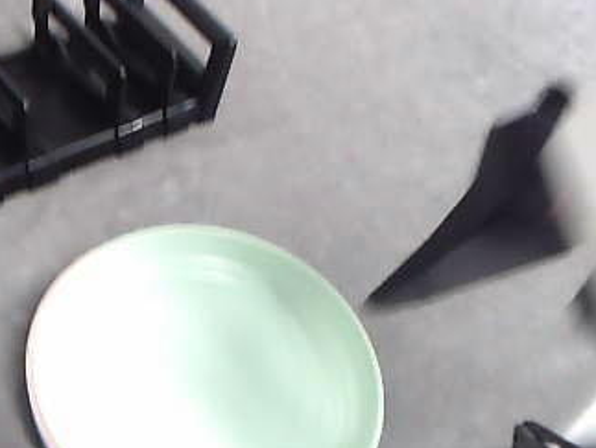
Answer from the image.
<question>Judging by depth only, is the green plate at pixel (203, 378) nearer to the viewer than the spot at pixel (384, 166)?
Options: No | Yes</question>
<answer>Yes</answer>
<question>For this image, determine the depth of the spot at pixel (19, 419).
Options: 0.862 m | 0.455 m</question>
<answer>0.455 m</answer>
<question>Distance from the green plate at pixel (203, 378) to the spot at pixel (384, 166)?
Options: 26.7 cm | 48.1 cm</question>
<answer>26.7 cm</answer>
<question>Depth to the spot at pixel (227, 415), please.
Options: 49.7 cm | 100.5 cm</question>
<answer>49.7 cm</answer>
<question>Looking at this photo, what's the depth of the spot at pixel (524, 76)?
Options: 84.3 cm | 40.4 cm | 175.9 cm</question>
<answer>84.3 cm</answer>
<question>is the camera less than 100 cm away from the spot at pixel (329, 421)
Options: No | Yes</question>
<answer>Yes</answer>
